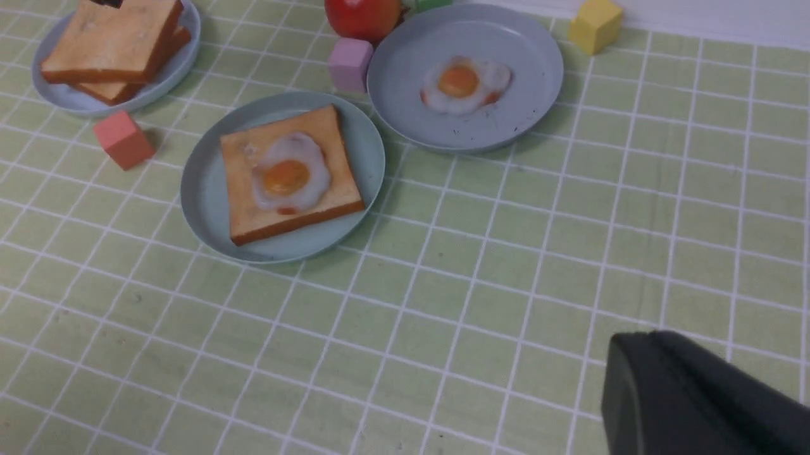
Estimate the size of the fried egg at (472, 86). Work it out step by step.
Physical span ~ 8.1 cm
Opposite edges: (422, 82), (505, 90)
Span in the image = sqrt((505 - 422)**2 + (90 - 82)**2) = 83 px
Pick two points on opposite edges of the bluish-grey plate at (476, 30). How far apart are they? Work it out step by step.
Physical span ~ 18.7 cm
Opposite edges: (367, 78), (562, 78)
Span in the image = 562 - 367 = 195 px
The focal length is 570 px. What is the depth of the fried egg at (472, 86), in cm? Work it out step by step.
Depth = focal length * physical span / span in the image = 570 * 8.1 / 83 = 55.6 cm
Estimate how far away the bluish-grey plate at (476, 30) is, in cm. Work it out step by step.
Depth = focal length * physical span / span in the image = 570 * 18.7 / 195 = 54.7 cm
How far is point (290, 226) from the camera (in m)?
0.497
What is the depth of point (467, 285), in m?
0.465
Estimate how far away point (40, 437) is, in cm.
44.2
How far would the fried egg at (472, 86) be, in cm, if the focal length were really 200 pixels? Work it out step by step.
Depth = focal length * physical span / span in the image = 200 * 8.1 / 83 = 19.5 cm
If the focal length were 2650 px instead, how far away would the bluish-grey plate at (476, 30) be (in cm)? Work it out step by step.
Depth = focal length * physical span / span in the image = 2650 * 18.7 / 195 = 254.1 cm
